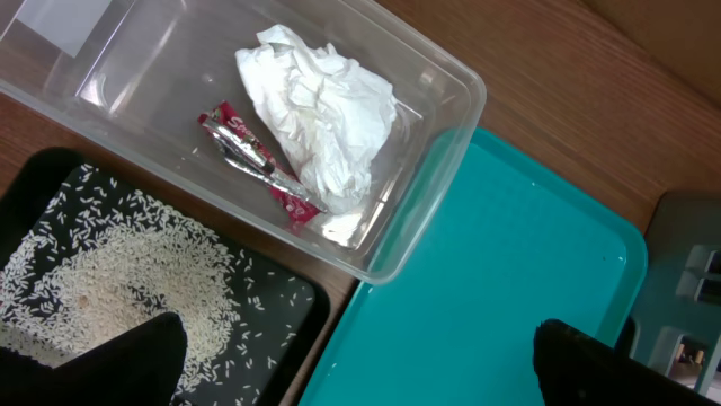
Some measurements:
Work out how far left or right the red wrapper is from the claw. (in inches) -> 2.2 inches to the left
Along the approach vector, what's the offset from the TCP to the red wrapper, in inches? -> 9.1 inches
